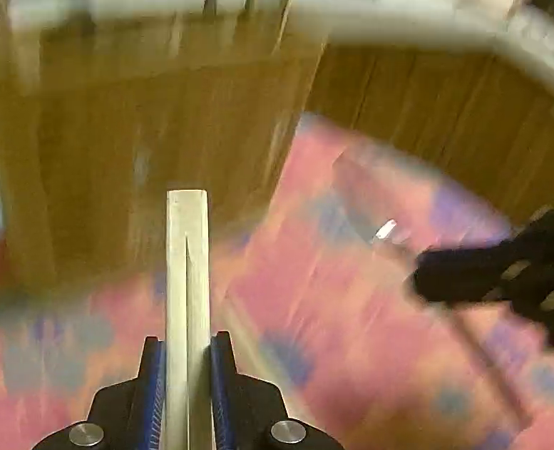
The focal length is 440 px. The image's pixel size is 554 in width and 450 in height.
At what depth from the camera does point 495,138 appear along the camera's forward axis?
3.164 feet

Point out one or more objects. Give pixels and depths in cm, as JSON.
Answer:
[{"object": "floral-cloth table", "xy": [368, 326], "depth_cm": 27.6}, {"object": "wooden utensil holder", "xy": [147, 113], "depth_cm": 18.3}]

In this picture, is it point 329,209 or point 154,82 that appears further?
point 329,209

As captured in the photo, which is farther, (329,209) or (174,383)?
(329,209)

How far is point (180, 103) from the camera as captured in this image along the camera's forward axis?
0.632 feet

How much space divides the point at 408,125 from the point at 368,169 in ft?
1.699

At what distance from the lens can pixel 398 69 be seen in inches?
28.14

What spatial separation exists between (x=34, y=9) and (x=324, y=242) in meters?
0.298

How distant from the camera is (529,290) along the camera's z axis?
144 millimetres

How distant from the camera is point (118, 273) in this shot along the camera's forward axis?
24.3 cm

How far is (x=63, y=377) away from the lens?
0.194 meters

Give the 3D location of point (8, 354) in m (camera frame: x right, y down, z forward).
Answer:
(-0.139, 0.069, 0.191)

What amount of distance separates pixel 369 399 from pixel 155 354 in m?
0.169

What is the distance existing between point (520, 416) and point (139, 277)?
0.278 metres

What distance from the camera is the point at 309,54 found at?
0.236m

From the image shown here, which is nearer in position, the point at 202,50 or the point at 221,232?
the point at 202,50

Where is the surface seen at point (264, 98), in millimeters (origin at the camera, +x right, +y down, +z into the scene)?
(-5, -69, 233)

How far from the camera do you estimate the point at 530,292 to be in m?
0.143
